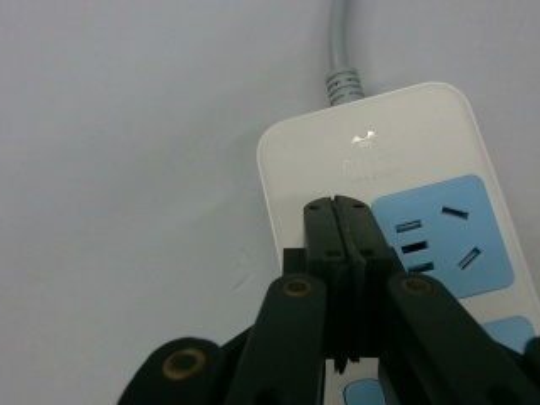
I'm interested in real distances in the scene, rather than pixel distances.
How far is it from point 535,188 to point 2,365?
8.69 inches

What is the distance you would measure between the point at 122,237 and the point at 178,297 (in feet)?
0.115

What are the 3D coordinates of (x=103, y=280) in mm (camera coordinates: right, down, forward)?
(-67, 32, 155)

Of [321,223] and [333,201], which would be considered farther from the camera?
[333,201]

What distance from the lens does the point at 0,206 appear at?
17.0cm

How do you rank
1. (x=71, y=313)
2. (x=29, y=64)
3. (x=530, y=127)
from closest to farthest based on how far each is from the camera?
(x=530, y=127)
(x=71, y=313)
(x=29, y=64)

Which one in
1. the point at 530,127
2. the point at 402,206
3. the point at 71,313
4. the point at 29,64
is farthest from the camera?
the point at 29,64

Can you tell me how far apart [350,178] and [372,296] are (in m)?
0.048

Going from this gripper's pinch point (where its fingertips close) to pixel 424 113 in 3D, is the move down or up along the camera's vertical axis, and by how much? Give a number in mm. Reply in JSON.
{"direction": "up", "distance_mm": 36}

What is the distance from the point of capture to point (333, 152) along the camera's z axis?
11.6 cm

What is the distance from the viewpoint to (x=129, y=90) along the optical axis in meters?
0.169

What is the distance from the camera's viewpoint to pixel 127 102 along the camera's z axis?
0.551 ft

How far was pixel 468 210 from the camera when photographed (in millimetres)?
104

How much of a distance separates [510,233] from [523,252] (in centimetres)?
3.5

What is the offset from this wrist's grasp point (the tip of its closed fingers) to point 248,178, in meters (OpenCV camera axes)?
(-0.028, -0.018, 0.039)

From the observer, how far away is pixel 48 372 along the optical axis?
15.2 cm

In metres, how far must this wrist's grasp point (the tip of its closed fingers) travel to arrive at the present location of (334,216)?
0.022

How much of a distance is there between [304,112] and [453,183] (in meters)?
0.069

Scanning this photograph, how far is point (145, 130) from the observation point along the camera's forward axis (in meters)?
0.164

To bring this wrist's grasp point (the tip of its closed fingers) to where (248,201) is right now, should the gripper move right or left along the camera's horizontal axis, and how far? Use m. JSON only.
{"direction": "left", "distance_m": 0.028}

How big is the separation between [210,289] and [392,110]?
9.4cm

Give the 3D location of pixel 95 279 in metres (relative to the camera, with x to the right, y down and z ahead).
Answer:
(-0.071, 0.031, 0.156)

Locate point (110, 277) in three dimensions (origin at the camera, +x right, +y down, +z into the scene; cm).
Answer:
(-6.4, 3.0, 15.5)

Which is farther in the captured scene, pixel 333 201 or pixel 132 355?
pixel 132 355

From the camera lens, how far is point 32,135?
0.174m

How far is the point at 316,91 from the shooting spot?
152 mm
